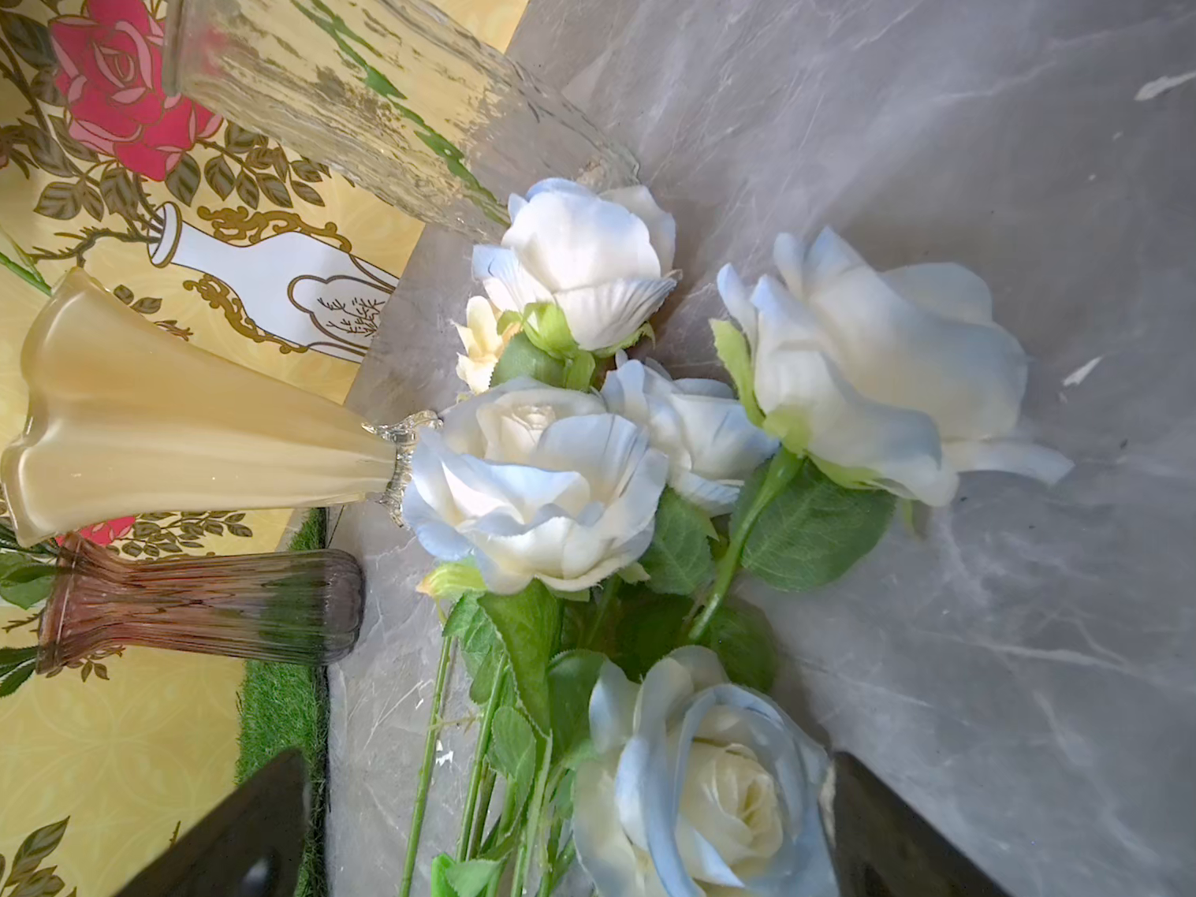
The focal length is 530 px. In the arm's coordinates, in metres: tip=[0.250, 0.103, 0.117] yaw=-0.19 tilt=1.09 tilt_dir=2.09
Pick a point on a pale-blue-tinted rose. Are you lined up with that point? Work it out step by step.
Pale-blue-tinted rose: pixel (708, 801)
Where the gripper would land if lowered straight down: (850, 721)
Error right in the picture ≈ -0.014 m
Error up in the picture ≈ -0.016 m
Picture right, in the arm's axes = (cos(yaw), sin(yaw)) = (cos(-0.19), sin(-0.19)) = (0.982, -0.189)
Picture up, in the arm's axes = (-sin(yaw), cos(yaw)) = (0.189, 0.982)
Move = error right × picture right + error up × picture up = -0.014 × (0.982, -0.189) + (-0.016) × (0.189, 0.982) = (-0.017, -0.013) m
Target = tip + move = (0.250, 0.103) + (-0.017, -0.013) = (0.233, 0.090) m
Length of the move = √((-0.017)² + (-0.013)²) = 0.021 m
Lined up (within 0.02 m)? 0.021 ≥ 0.02, so no
